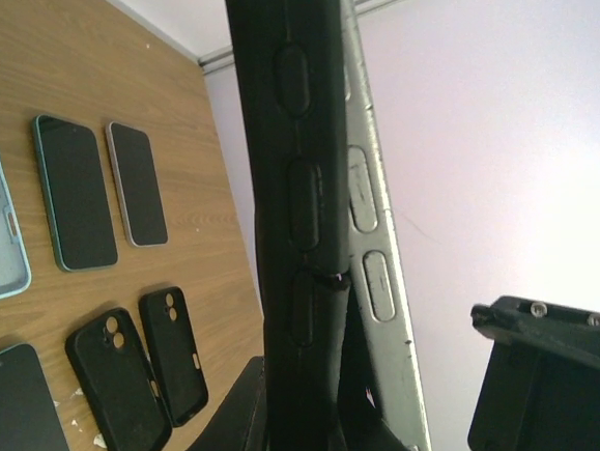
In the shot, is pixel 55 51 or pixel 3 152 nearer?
pixel 3 152

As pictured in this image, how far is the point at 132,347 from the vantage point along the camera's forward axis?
40.5 centimetres

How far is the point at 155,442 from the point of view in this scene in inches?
15.83

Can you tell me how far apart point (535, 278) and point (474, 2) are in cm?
48.2

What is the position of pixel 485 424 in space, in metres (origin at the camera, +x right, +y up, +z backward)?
(0.081, -0.087, -0.174)

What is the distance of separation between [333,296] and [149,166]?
50.3cm

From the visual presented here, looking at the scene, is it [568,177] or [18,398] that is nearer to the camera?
[18,398]

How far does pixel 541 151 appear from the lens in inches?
26.91

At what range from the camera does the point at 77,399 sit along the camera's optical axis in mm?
335

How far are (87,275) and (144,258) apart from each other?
9.0 cm

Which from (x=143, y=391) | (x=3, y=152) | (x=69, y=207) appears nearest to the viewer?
(x=3, y=152)

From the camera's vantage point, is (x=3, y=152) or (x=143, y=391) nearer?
(x=3, y=152)

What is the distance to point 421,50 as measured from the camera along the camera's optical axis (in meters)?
0.725

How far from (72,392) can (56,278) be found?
0.098m

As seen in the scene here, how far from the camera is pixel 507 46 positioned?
2.263 ft

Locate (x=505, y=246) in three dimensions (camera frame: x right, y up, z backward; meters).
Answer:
(0.354, -0.036, -0.703)

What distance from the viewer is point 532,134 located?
27.00 inches

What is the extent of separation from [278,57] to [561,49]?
80.6cm

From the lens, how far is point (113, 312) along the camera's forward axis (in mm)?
395

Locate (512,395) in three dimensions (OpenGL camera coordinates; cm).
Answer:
(9.1, -7.3, -17.3)

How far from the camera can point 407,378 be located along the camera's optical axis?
0.201ft

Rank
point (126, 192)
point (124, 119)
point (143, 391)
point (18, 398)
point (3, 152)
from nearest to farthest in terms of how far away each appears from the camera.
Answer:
1. point (18, 398)
2. point (3, 152)
3. point (143, 391)
4. point (126, 192)
5. point (124, 119)

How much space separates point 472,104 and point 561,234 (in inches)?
10.48
